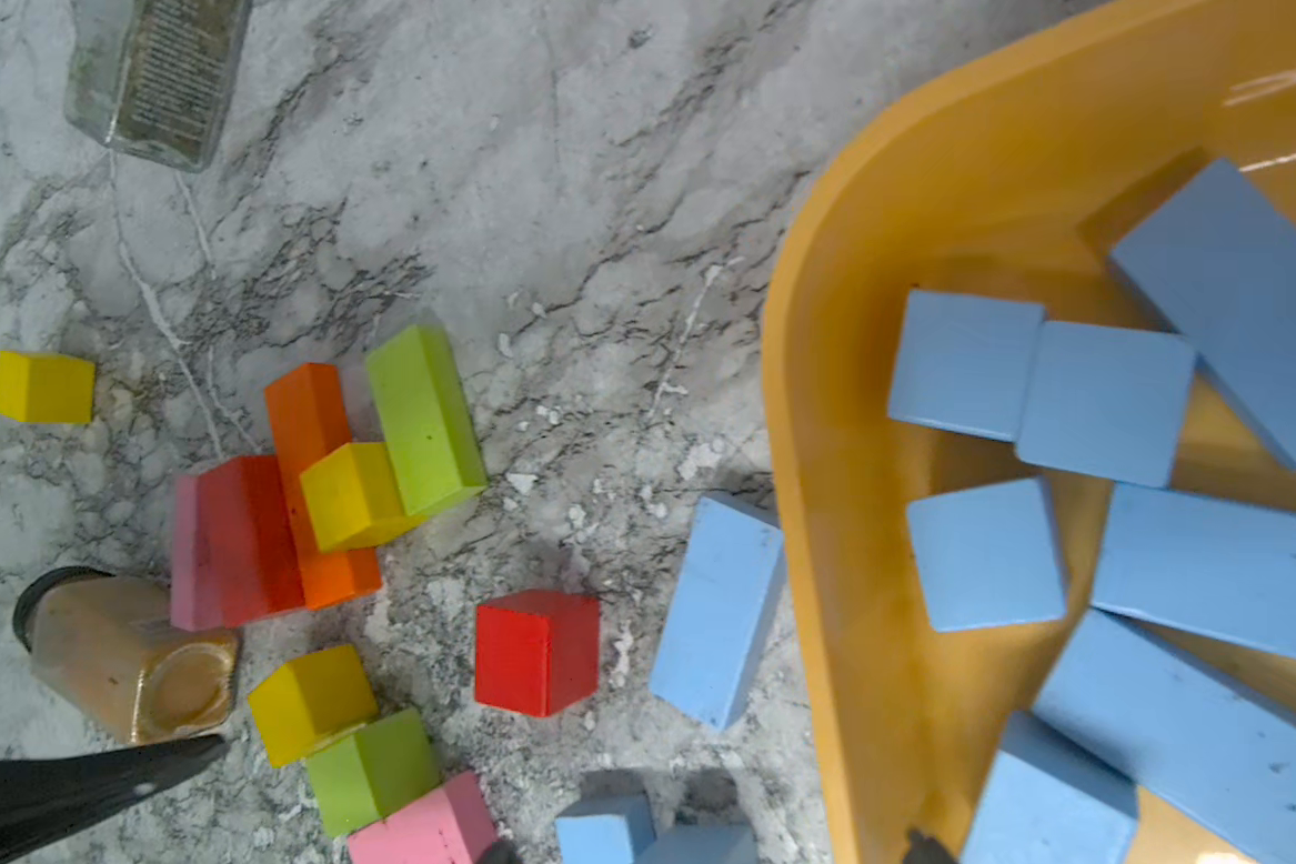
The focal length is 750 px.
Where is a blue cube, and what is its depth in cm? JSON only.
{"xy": [988, 530], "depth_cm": 17.0}
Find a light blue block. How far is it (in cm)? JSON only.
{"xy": [1277, 581], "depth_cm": 15.8}
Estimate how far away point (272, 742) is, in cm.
28.8
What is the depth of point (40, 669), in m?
0.333
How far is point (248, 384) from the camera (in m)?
0.340
